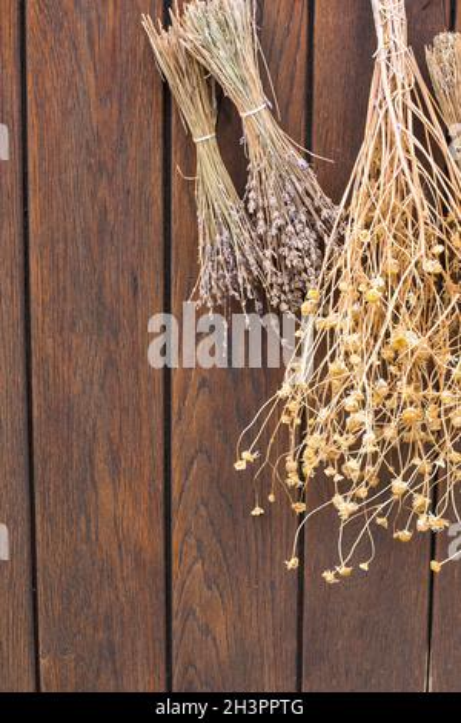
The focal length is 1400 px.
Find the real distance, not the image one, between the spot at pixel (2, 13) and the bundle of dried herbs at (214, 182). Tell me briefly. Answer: Around 0.26m, point to point.
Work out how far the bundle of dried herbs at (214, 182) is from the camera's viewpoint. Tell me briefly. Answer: Estimated at 1.30m.
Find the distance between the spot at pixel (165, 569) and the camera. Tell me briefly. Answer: Roughly 1.39m from the viewpoint.
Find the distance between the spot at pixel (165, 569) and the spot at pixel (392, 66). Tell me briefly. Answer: Estimated: 0.53m.
